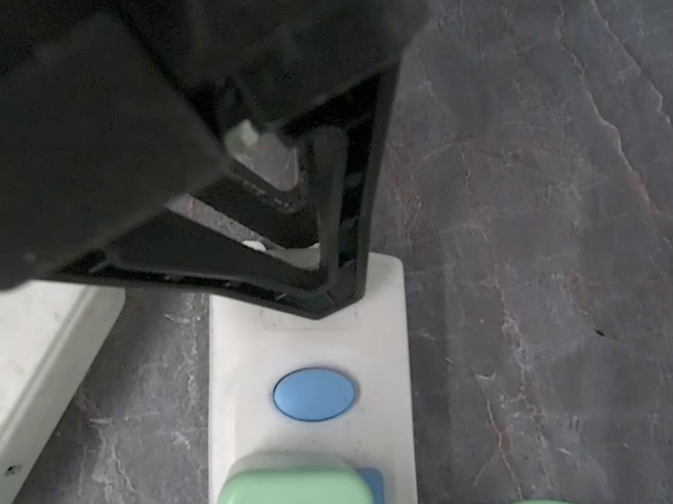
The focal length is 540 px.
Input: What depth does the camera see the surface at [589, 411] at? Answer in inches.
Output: The camera is 6.7 inches from the surface at [589, 411].
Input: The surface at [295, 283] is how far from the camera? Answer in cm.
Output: The surface at [295, 283] sits about 11.7 centimetres away.
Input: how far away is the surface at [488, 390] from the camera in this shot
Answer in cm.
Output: The surface at [488, 390] sits about 16.8 centimetres away.
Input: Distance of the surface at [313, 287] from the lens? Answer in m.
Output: About 0.120 metres.
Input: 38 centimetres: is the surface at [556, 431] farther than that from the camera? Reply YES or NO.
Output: NO
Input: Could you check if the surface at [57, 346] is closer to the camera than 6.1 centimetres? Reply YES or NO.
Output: NO
